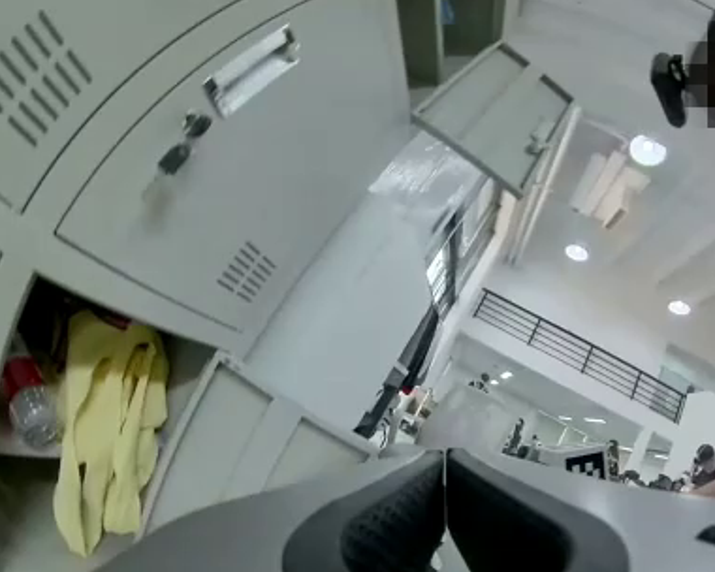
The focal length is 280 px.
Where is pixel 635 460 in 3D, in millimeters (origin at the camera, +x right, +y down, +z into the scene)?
(5388, 3545, 3252)

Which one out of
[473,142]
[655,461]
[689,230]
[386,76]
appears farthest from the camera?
[655,461]

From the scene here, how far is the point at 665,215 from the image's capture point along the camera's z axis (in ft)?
8.577

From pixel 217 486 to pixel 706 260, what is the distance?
592.4 cm

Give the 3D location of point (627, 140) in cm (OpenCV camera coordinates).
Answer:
(331.2, -209.8, 244.2)

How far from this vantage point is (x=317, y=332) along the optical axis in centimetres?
46.9

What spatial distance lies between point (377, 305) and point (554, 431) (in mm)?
6272

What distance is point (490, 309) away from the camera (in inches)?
211.99

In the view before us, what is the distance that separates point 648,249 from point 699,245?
888 millimetres

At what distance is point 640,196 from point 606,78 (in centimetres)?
188.7

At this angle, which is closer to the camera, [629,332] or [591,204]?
[591,204]

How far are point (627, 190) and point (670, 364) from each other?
4.111 metres

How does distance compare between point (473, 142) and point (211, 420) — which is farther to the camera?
point (473, 142)

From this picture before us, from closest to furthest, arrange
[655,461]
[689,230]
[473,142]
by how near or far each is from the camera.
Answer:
[473,142]
[689,230]
[655,461]

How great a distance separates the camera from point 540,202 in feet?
13.360

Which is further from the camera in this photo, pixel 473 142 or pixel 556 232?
pixel 556 232

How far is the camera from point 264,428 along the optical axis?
426mm

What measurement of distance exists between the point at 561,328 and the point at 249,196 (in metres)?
6.094

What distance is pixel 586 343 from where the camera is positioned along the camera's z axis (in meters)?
4.374

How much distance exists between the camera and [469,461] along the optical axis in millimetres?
81

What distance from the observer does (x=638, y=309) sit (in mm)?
3902

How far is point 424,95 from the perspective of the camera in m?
0.572

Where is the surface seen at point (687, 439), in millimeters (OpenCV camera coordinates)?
(6193, 2953, 2565)
